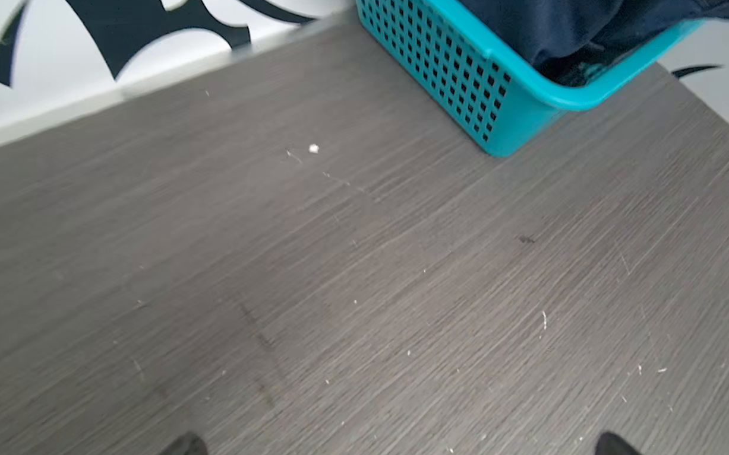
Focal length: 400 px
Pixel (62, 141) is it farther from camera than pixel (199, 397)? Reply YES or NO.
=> YES
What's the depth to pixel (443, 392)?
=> 24.7 cm
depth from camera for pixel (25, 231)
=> 27.0 cm
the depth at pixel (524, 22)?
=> 23.8 cm
